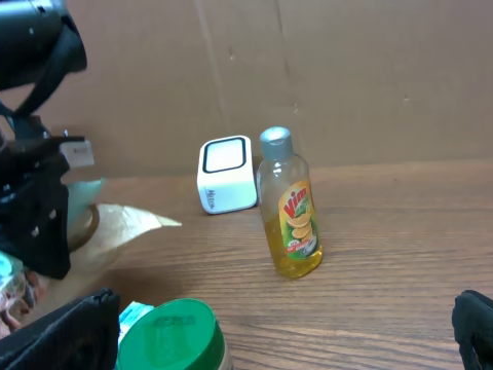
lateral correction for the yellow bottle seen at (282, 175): left
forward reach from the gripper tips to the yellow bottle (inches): 9.1
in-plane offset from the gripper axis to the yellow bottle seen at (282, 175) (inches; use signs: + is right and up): (-0.5, -2.3)
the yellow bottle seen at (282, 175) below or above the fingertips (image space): above
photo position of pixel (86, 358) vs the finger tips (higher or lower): lower
